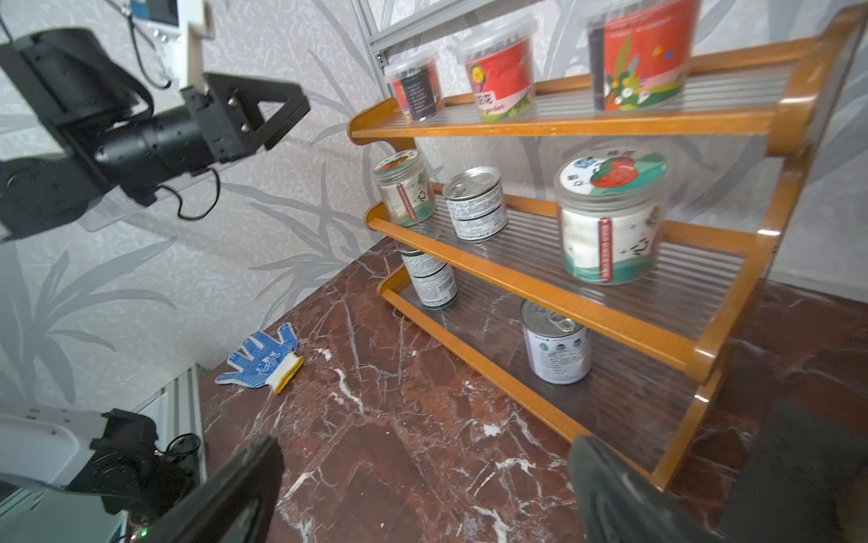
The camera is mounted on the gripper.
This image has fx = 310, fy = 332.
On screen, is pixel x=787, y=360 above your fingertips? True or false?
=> True
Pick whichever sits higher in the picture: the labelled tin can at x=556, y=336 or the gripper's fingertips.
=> The labelled tin can at x=556, y=336
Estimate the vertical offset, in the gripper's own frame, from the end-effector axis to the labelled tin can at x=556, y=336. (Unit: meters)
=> 0.112 down
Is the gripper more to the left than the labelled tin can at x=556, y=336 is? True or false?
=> True
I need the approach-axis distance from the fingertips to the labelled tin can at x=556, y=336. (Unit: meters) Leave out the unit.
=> 0.199
